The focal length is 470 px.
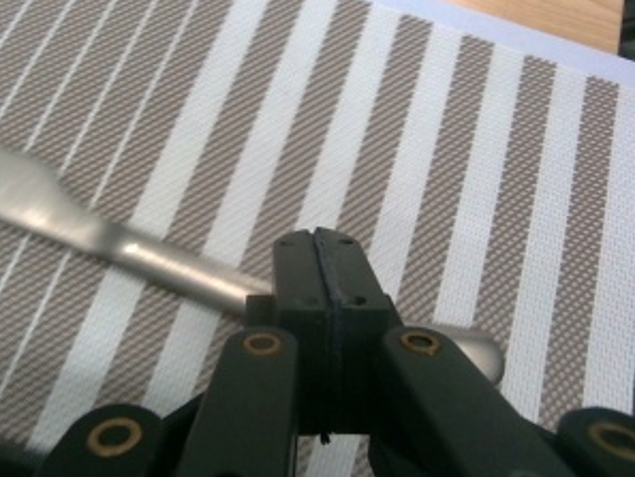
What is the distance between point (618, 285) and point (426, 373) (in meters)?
0.11

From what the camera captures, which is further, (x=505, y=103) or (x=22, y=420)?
(x=505, y=103)

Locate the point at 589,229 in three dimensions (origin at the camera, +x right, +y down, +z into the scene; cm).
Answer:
(8.4, -0.3, 15.4)

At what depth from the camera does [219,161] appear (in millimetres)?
138

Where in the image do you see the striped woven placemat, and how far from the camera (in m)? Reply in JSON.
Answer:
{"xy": [460, 146], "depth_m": 0.154}

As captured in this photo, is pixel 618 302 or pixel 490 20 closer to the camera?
pixel 618 302

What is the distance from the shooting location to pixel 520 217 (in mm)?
150

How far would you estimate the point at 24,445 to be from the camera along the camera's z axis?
0.11 m

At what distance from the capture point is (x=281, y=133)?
14.5 centimetres

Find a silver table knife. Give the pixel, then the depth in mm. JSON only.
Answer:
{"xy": [18, 189], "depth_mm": 122}

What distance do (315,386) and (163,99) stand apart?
105 millimetres

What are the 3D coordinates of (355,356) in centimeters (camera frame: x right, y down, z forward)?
(0.6, 1.9, 7.7)

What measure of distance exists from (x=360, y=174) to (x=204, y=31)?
0.233 ft

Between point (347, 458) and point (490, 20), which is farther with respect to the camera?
point (490, 20)

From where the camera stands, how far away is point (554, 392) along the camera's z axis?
5.36 inches

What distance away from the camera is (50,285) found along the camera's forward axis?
119 mm

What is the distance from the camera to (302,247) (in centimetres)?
9.9

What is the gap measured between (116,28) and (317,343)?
12.9 cm

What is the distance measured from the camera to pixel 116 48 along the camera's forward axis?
0.473ft
